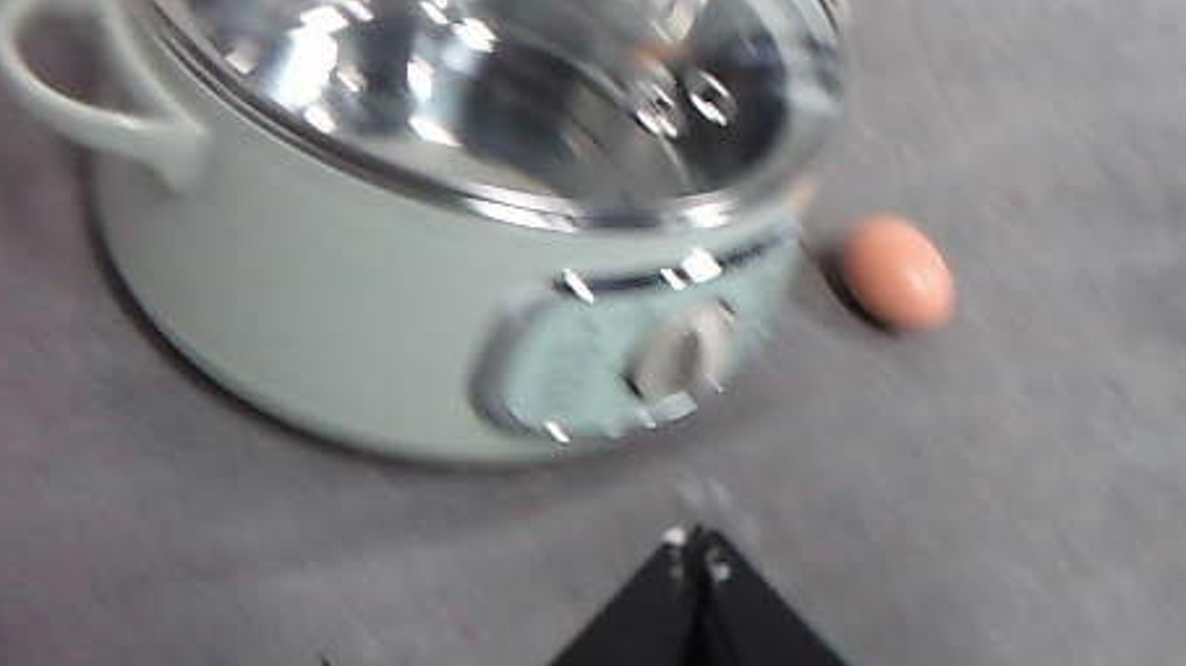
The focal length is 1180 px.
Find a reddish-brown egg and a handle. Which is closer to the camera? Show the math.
Reddish-brown egg: at (894, 267), depth ≈ 54.4 cm
Handle: at (158, 137), depth ≈ 31.6 cm
Compare the depths: 31.6 < 54.4
Closer: handle
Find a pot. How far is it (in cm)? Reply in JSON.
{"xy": [372, 220], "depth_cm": 31.6}
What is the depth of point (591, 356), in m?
0.355
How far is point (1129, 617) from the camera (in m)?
0.485
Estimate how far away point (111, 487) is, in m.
0.372
